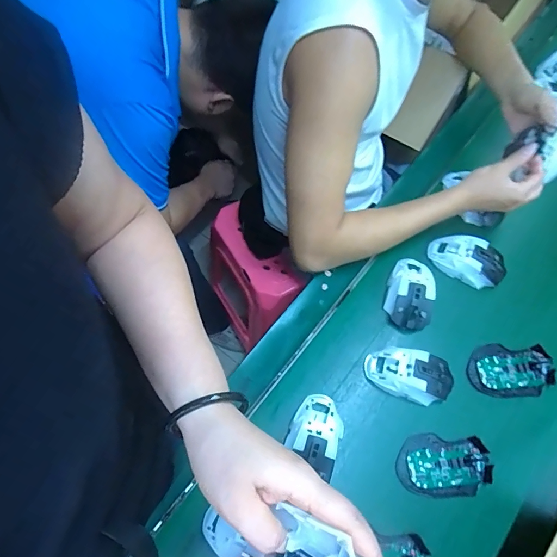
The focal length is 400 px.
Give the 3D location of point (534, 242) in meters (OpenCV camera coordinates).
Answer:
(0.419, -0.058, 0.659)

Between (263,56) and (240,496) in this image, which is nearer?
(240,496)

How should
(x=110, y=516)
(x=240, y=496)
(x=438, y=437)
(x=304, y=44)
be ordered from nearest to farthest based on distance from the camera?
(x=240, y=496) → (x=110, y=516) → (x=304, y=44) → (x=438, y=437)

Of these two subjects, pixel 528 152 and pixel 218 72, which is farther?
pixel 218 72

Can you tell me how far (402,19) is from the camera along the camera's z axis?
52.8cm

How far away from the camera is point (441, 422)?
0.522 metres

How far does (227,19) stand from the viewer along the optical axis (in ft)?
2.518

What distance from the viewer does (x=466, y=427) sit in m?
0.519

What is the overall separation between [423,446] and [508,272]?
0.309 meters

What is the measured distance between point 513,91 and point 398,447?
601mm

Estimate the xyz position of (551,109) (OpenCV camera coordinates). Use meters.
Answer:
(0.405, -0.250, 0.611)

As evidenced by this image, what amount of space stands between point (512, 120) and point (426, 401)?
47.5 centimetres

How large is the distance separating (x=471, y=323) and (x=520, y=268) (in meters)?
0.127

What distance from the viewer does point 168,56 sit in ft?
2.376

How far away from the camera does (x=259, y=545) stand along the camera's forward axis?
232mm

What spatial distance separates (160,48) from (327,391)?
0.631 meters

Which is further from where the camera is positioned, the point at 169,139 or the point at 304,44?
the point at 169,139

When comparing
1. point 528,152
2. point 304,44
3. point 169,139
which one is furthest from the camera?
point 169,139

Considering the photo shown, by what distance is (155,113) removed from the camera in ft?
2.232

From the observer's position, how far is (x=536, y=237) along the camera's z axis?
0.662m

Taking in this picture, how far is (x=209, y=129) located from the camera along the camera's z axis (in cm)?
112.8

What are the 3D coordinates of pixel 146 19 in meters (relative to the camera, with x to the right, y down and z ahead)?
(-0.223, -0.435, 0.701)

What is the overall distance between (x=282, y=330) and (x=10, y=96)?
43.8 centimetres
